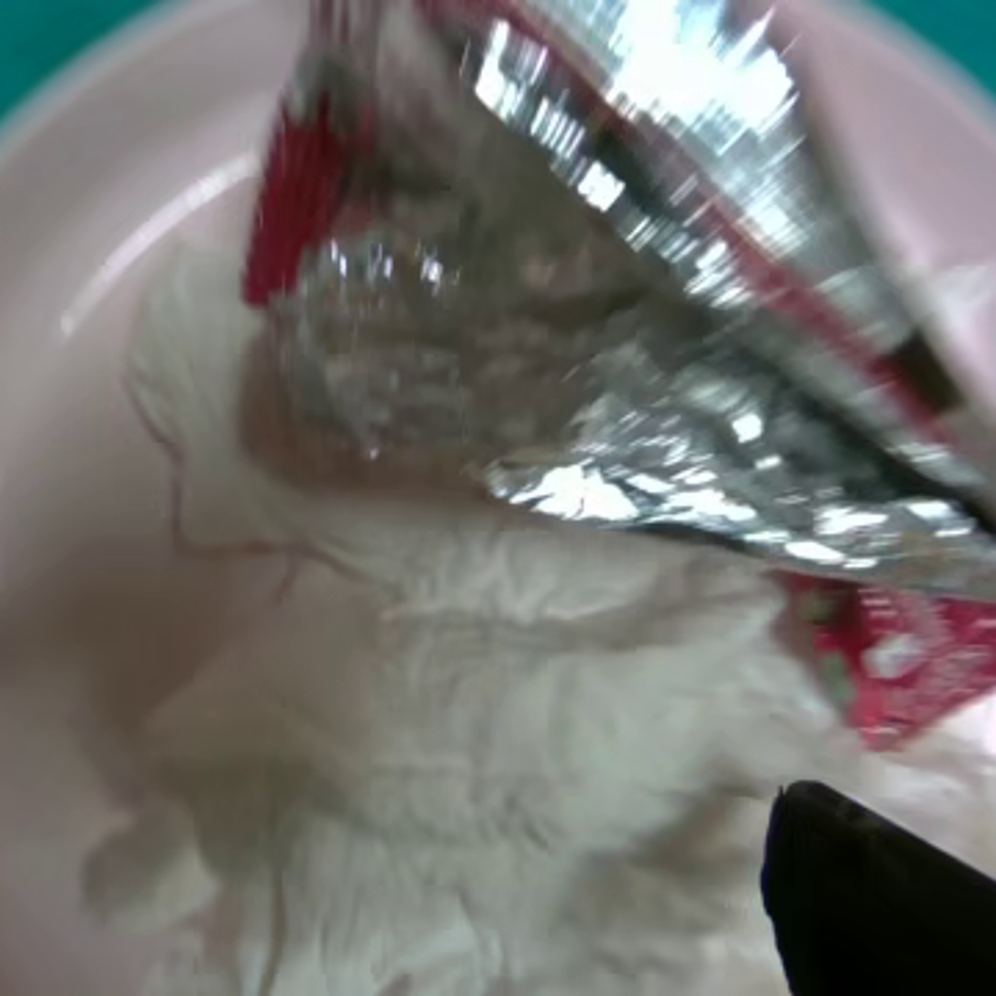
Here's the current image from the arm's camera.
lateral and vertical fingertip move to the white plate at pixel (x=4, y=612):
1.9 inches left and 0.2 inches up
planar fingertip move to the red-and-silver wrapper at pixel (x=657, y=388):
1.2 inches right and 1.6 inches up
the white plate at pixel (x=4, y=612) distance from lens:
4.8 inches
